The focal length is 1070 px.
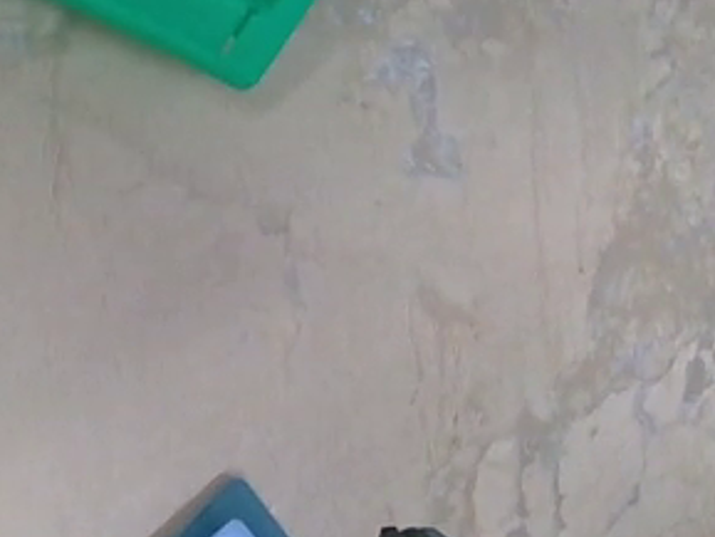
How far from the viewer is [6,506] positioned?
33.6 cm

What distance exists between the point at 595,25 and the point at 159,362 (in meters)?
0.250

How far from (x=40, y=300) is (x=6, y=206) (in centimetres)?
3.3

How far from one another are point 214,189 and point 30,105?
2.81 inches

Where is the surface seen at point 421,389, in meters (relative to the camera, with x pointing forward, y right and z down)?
(0.426, 0.024, 0.048)

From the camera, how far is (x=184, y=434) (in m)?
0.371

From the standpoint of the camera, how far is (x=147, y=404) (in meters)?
0.365

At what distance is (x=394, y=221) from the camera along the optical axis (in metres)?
0.427

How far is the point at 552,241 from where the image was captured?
469mm

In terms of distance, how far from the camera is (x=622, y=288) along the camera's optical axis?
1.597ft

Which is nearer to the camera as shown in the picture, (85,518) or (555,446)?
(85,518)

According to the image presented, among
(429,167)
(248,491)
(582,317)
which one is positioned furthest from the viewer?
(582,317)

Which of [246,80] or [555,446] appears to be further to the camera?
[555,446]

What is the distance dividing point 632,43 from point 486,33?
0.081 meters

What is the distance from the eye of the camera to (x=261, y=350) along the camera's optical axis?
39.1 cm

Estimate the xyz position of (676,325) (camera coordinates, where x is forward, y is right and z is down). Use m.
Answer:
(0.502, 0.141, 0.027)

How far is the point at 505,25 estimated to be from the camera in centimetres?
46.5

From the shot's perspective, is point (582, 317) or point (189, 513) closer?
point (189, 513)

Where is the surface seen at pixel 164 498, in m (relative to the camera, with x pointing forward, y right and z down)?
(0.365, -0.068, 0.081)

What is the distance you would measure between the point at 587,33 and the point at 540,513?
207mm

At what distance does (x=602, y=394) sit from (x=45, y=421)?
24.6cm

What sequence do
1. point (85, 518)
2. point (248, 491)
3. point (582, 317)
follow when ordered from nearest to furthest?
point (85, 518) < point (248, 491) < point (582, 317)

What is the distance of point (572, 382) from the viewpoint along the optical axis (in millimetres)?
468
